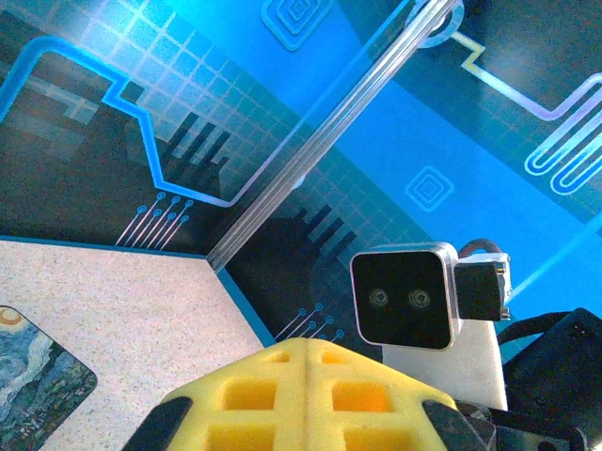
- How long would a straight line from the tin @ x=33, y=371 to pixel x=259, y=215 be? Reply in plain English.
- The Euclidean distance from the tin @ x=33, y=371 to pixel x=259, y=215 measures 0.596m.
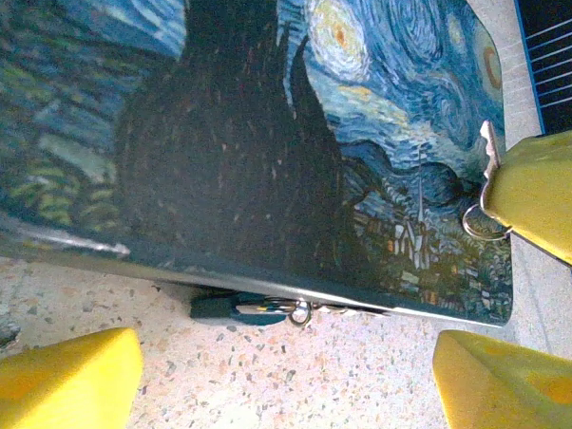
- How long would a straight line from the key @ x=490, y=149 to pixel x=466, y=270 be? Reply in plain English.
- The Euclidean distance from the key @ x=490, y=149 to pixel x=466, y=270 measures 0.038m.
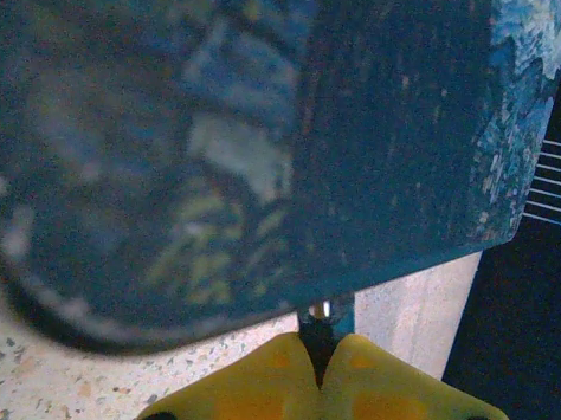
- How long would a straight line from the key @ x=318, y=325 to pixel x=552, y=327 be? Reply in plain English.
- The Euclidean distance from the key @ x=318, y=325 to pixel x=552, y=327 measures 0.645m.
